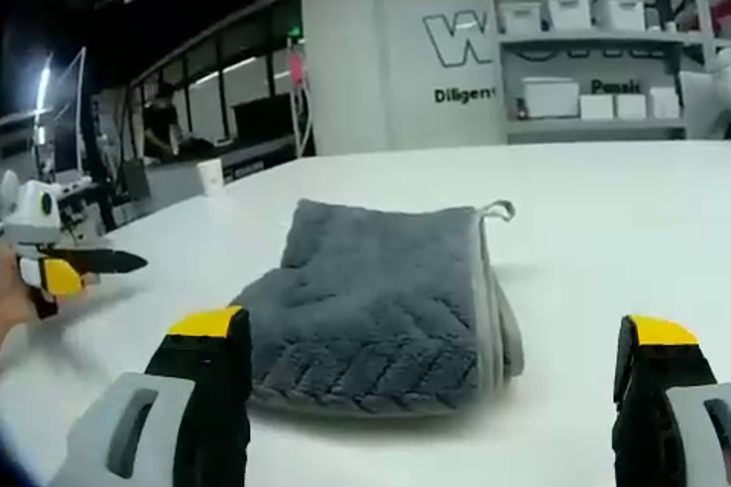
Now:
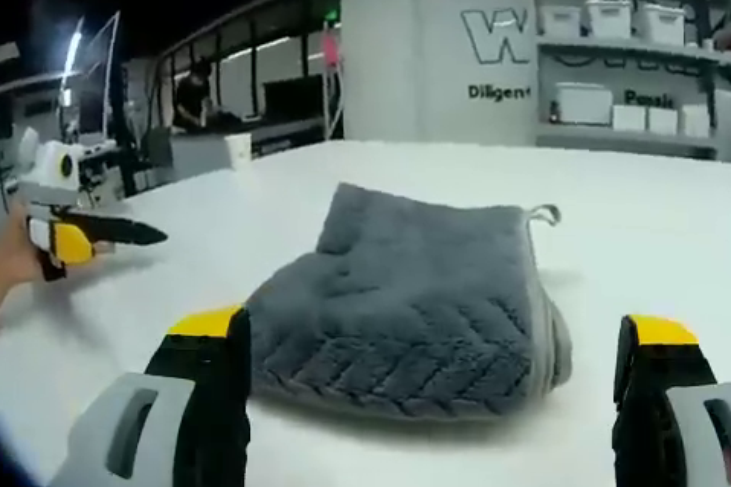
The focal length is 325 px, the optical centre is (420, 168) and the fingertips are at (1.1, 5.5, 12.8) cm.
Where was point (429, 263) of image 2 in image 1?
[382, 268]
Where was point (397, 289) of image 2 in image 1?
[352, 295]
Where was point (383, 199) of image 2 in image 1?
[341, 211]
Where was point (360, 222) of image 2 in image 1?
[320, 235]
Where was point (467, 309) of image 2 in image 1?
[411, 307]
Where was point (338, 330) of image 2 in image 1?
[297, 336]
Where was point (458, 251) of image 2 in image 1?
[409, 254]
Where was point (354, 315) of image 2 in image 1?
[312, 321]
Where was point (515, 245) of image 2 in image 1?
[463, 243]
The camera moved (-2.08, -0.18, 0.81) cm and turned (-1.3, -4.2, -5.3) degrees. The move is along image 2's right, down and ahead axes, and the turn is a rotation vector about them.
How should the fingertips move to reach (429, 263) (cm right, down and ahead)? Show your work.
Match in image 1: (382, 268)
Lens distortion: too large to triangulate
Depth ≈ 18.4 cm
Right of the camera ≈ 0.5 cm
Down from the camera ≈ 5.6 cm
From the fingertips = (right, down, depth) - fingertips = (0.5, 5.6, 18.4) - (1.1, 5.5, 12.8) = (-0.6, 0.1, 5.6) cm
If I closed now, would that point be between the fingertips? no
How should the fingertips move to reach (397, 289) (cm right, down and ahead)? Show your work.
Match in image 1: (352, 295)
Lens distortion: too large to triangulate
Depth ≈ 16.1 cm
Right of the camera ≈ -1.2 cm
Down from the camera ≈ 6.3 cm
From the fingertips = (right, down, depth) - fingertips = (-1.2, 6.3, 16.1) - (1.1, 5.5, 12.8) = (-2.3, 0.8, 3.3) cm
If I closed now, would that point be between the fingertips? no
